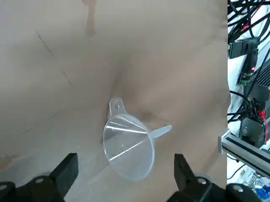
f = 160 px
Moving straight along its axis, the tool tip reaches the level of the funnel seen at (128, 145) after 8.8 centimetres.
